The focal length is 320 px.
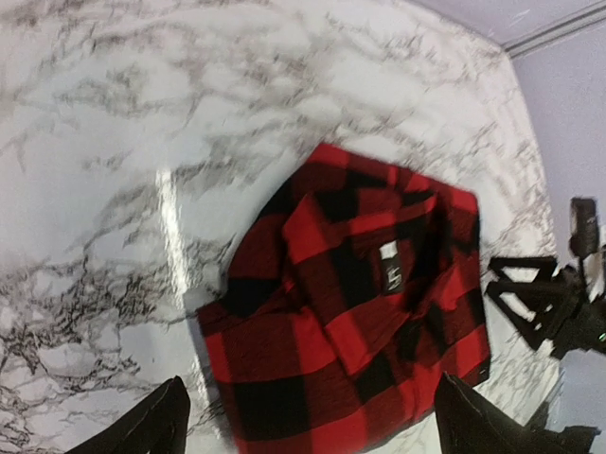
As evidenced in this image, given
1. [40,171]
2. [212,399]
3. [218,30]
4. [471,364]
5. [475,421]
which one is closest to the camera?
[475,421]

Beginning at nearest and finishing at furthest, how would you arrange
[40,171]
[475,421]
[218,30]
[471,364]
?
1. [475,421]
2. [40,171]
3. [218,30]
4. [471,364]

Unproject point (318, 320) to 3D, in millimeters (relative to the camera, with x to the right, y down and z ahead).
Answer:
(5, 49, 176)

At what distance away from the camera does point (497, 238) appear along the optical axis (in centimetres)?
37.4

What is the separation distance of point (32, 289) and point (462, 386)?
0.224 m

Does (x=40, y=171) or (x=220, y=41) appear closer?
(x=40, y=171)

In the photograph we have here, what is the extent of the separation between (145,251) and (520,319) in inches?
12.33

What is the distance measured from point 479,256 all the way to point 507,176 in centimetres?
18.8

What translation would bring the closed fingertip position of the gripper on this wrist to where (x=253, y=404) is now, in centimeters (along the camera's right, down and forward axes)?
(-3.1, 3.8, 6.0)

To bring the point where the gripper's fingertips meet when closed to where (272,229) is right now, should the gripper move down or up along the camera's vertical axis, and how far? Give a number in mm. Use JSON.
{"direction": "up", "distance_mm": 56}

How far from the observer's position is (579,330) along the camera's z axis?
0.693ft

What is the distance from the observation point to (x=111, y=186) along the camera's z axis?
0.174 m

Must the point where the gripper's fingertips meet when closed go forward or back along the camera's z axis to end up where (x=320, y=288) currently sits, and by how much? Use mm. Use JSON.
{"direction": "forward", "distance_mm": 86}

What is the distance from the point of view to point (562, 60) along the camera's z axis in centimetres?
44.4

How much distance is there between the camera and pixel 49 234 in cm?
15.2

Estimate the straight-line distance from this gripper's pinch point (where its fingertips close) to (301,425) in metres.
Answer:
0.086

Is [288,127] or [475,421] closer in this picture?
[475,421]

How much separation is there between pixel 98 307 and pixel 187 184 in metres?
0.099

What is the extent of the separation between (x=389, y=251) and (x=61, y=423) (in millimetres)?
260

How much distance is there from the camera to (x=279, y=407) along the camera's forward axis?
0.156 meters

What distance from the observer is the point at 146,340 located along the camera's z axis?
0.176m

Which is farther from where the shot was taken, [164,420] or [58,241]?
[58,241]

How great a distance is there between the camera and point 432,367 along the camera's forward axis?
221 millimetres

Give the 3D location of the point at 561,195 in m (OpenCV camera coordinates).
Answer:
(0.497, -0.075, 0.489)

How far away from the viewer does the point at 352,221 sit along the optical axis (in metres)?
0.207

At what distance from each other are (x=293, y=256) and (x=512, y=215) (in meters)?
0.381

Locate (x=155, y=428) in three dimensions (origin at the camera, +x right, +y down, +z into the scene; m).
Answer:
(-0.042, 0.054, 0.070)
